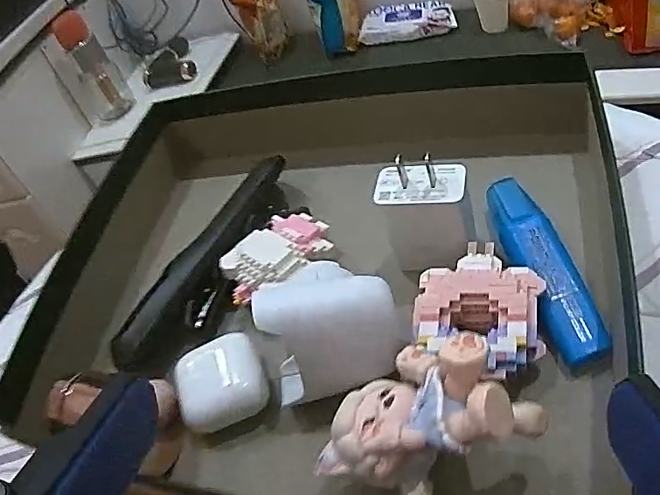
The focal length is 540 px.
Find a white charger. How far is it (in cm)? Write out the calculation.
Location: (425, 205)
Edge pixels: (385, 217), (470, 206)
Apparent size = √((470 - 385)² + (217 - 206)²) = 86 px
Physical size ≈ 3.8 cm
Depth = focal length × physical size / apparent size = 540 × 3.8 / 86 = 23.9 cm
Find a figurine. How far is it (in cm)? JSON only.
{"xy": [391, 430], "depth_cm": 16.7}
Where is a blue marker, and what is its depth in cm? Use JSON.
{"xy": [571, 320], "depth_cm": 21.3}
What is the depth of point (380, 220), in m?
0.294
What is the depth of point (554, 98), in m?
0.284
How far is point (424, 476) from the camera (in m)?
0.172
